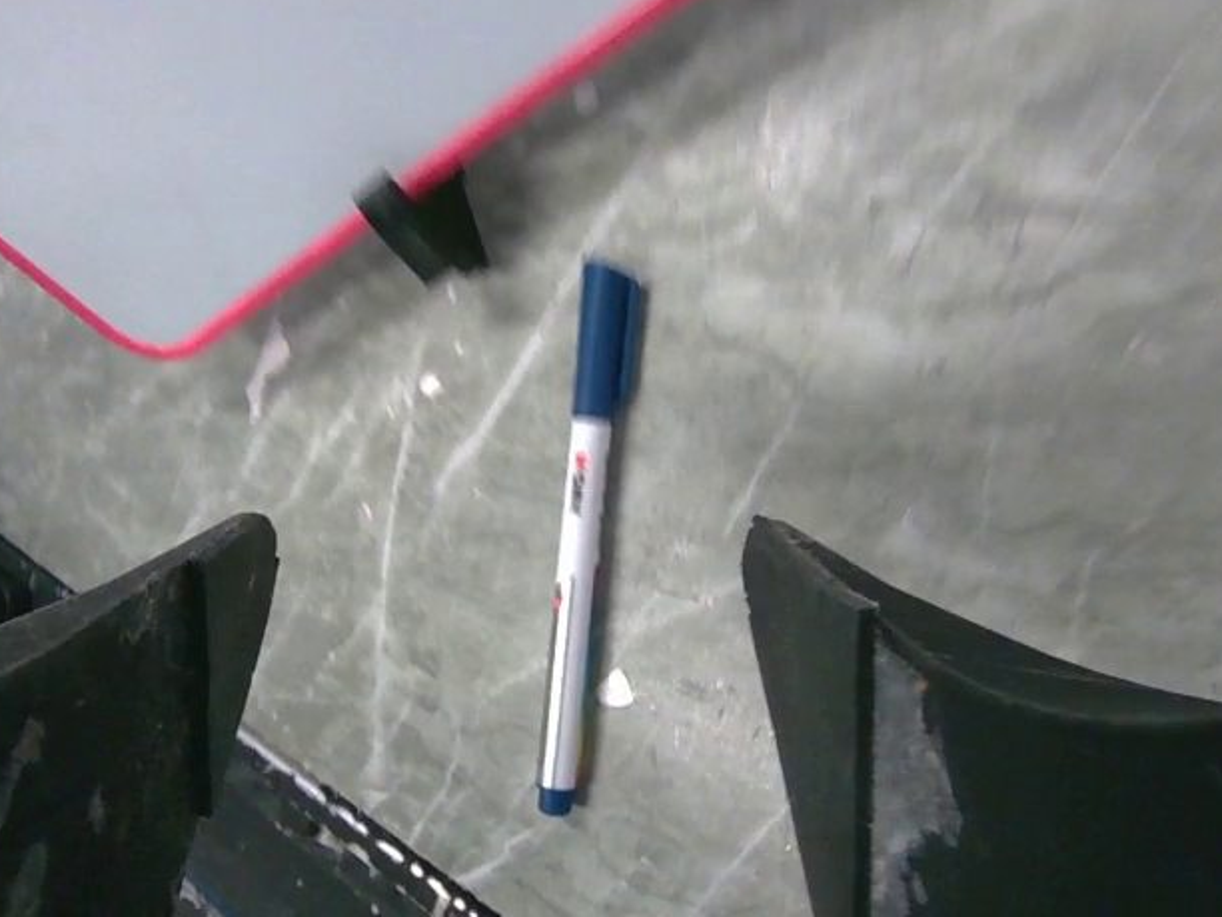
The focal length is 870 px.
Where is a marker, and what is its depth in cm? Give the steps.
Position in the image: (582, 538)
Endpoints: (566, 815), (613, 267)
Apparent span = √((613 - 566)² + (815 - 267)²) = 550 px
Physical span ≈ 13.9 cm
Distance = focal length × physical span / apparent span = 870 × 13.9 / 550 = 22.0 cm
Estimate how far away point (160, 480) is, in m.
0.35
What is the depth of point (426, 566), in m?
0.26
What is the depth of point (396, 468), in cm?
27.2
